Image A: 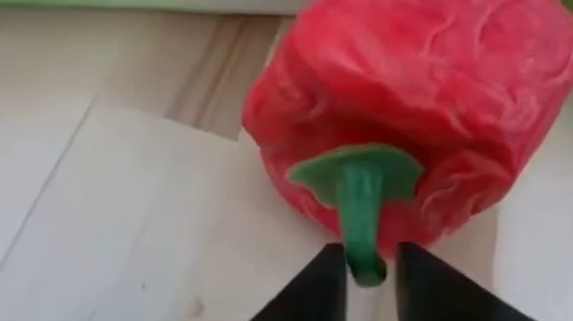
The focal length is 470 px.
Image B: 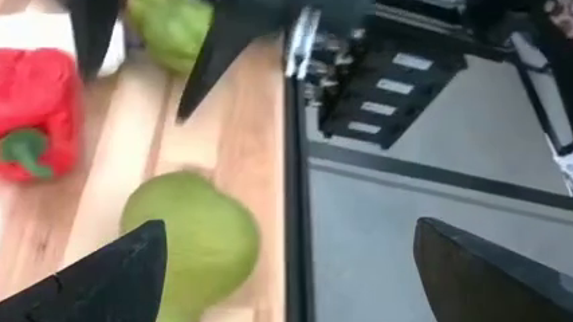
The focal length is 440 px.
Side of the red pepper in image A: right.
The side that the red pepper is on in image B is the left.
